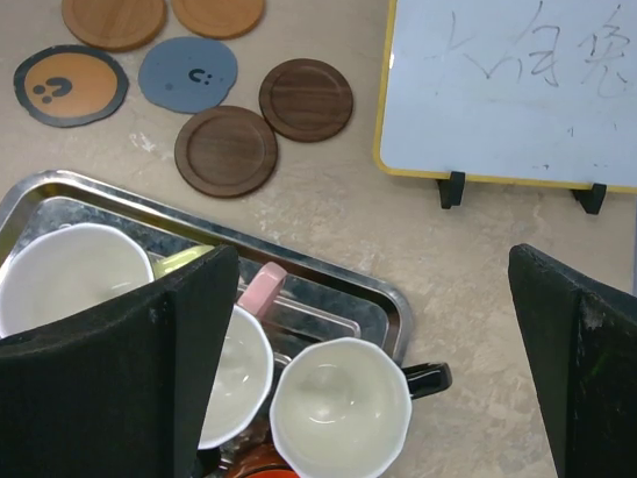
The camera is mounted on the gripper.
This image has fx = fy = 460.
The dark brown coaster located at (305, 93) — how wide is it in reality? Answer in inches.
Roughly 3.5 in
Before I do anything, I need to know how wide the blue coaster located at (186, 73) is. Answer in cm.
Roughly 8.9 cm
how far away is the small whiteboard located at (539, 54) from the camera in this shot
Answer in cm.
Roughly 40.4 cm
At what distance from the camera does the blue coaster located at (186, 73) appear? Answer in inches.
Roughly 17.0 in
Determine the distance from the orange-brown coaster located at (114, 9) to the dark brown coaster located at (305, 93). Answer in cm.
Roughly 19.8 cm
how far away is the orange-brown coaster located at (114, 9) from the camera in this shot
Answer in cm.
Roughly 43.2 cm
